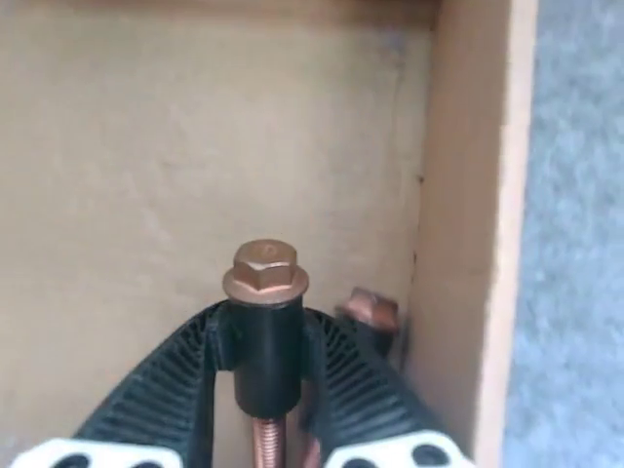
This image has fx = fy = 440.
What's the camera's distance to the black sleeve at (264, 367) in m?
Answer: 0.113 m
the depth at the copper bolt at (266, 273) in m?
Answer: 0.105 m
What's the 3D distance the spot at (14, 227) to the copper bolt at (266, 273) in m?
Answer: 0.125 m
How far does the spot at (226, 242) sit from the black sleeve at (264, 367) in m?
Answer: 0.062 m
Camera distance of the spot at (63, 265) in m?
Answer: 0.167 m
